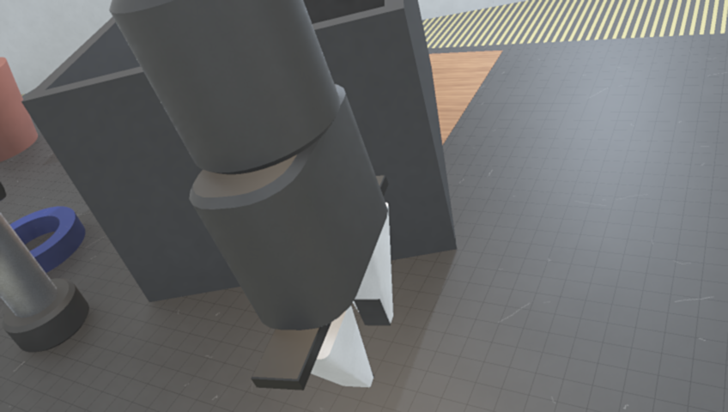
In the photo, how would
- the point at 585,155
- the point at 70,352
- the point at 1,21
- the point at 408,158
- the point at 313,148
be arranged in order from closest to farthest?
the point at 313,148, the point at 408,158, the point at 70,352, the point at 585,155, the point at 1,21

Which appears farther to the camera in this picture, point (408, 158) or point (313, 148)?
point (408, 158)

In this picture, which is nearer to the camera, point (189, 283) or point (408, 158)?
point (408, 158)

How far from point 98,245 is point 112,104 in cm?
29.1

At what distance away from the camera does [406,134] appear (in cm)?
47.7

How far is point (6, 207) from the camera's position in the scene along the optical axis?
853mm

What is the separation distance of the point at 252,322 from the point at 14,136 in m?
0.687

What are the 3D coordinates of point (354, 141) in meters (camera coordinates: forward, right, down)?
(0.232, -0.003, -0.024)

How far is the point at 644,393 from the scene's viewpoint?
1.277ft

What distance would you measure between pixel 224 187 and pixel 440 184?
328mm

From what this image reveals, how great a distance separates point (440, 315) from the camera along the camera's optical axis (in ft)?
1.595

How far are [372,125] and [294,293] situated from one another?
0.929 feet

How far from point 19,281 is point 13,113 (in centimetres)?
54.7

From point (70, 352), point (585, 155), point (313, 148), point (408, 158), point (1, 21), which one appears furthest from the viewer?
point (1, 21)

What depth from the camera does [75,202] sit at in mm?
809

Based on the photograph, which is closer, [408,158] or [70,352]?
[408,158]

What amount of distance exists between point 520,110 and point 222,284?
15.22 inches

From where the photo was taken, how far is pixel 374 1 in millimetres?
802

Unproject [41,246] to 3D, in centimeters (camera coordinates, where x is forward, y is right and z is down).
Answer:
(68.8, -36.1, 4.6)

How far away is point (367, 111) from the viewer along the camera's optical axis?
46.6 centimetres

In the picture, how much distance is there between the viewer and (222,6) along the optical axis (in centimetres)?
16.5

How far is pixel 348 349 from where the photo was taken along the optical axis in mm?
235

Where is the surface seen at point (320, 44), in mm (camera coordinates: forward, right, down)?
(436, -31, -115)
